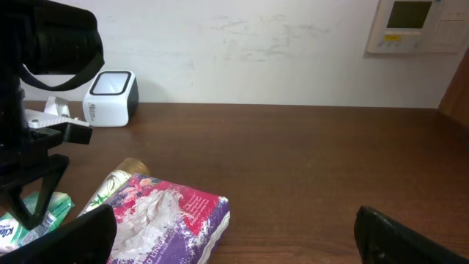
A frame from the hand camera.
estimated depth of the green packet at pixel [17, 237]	243 millimeters
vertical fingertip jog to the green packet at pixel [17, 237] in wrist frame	129 millimeters down
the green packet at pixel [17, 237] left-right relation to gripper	Left
